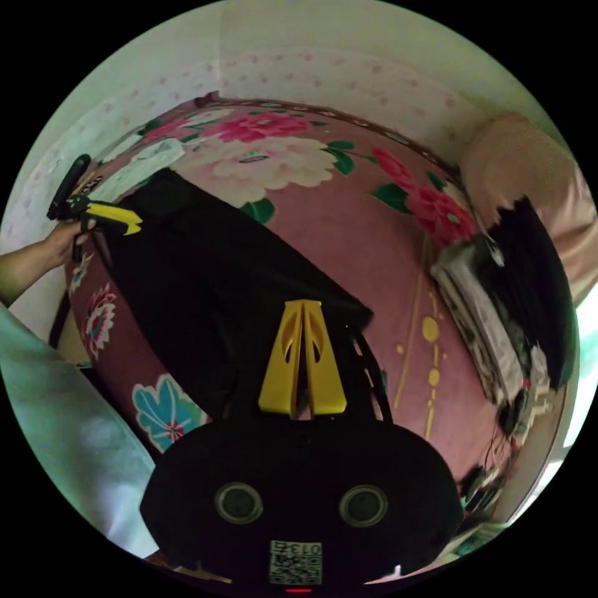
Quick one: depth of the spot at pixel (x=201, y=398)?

235 mm.

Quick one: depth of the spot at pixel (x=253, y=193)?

410 mm.

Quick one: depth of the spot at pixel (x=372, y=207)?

444 mm.

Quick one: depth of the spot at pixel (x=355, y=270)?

356 mm.

